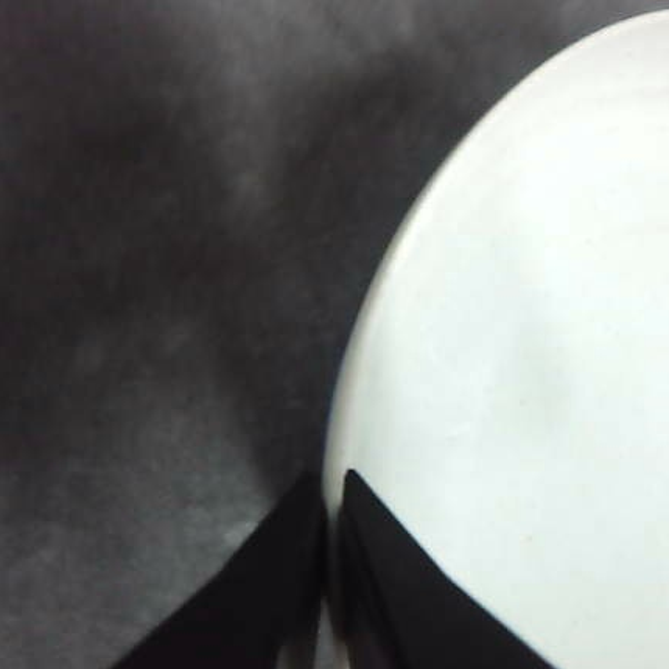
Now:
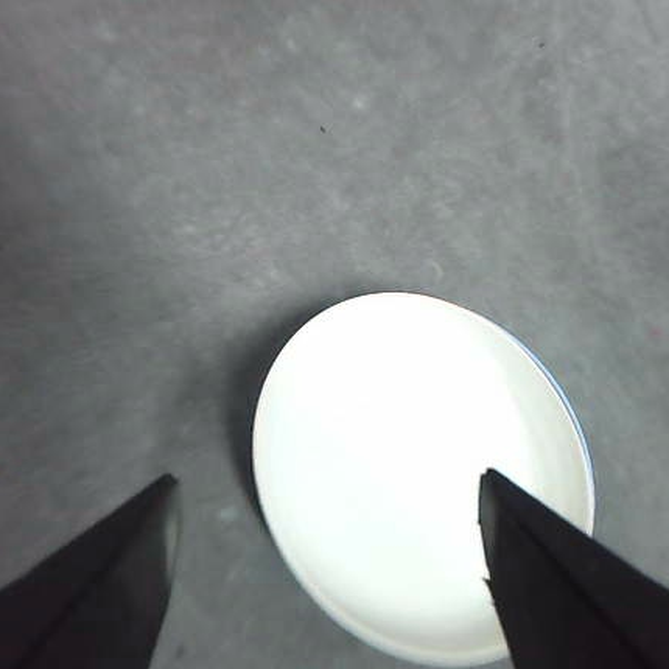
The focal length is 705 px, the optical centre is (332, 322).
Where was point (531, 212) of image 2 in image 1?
out of view
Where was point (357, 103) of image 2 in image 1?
out of view
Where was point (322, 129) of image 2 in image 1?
out of view
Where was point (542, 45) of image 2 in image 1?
out of view
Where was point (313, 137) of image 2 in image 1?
out of view
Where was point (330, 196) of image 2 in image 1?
out of view
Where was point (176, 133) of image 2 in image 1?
out of view
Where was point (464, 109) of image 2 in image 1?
out of view
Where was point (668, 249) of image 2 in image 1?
out of view
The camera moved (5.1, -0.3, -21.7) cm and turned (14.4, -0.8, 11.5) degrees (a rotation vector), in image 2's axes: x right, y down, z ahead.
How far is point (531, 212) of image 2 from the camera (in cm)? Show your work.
Same point in image 1: out of view, so can't triangulate
Depth by eye ~ 51.9 cm
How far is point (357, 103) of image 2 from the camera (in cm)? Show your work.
Same point in image 1: out of view, so can't triangulate
Depth by eye ~ 51.3 cm
